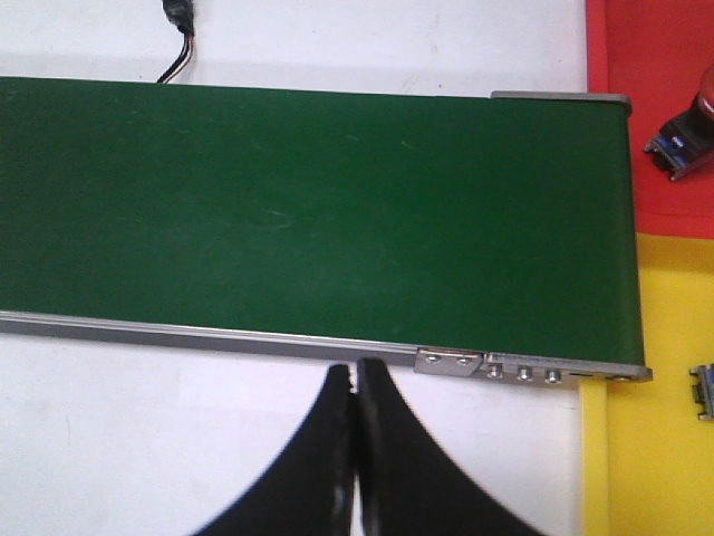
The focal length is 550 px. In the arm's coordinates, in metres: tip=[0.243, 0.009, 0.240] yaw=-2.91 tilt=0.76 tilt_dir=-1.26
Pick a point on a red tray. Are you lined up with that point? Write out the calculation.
Red tray: at (650, 49)
Going straight down, the gripper lands at: (392, 451)
Error right in the picture ~ 0.200 m
Error up in the picture ~ 0.283 m
Picture right, in the arm's axes = (cos(yaw), sin(yaw)) = (cos(-2.91), sin(-2.91)) = (-0.973, -0.230)
Picture up, in the arm's axes = (-sin(yaw), cos(yaw)) = (0.230, -0.973)
Move = error right * picture right + error up * picture up = 0.200 * (-0.973, -0.230) + 0.283 * (0.230, -0.973) = (-0.130, -0.321) m
Goal = tip + move = (0.243, 0.009) + (-0.130, -0.321) = (0.113, -0.312) m
Length of the move = sqrt((-0.130)**2 + (-0.321)**2) = 0.346 m
Lined up (within 0.02 m)? 0.346 >= 0.02, so no
